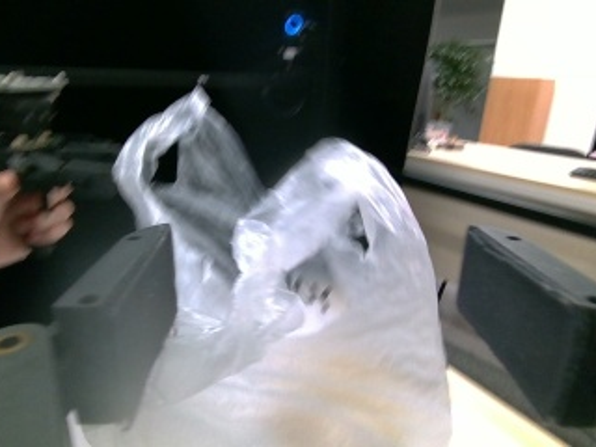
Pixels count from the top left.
- farther item, pixel (585, 77) vs pixel (336, 129): Pixel (585, 77).
- pixel (574, 231) range from camera: 0.98 meters.
- pixel (192, 28) minus pixel (49, 45) depth: 0.25 meters.
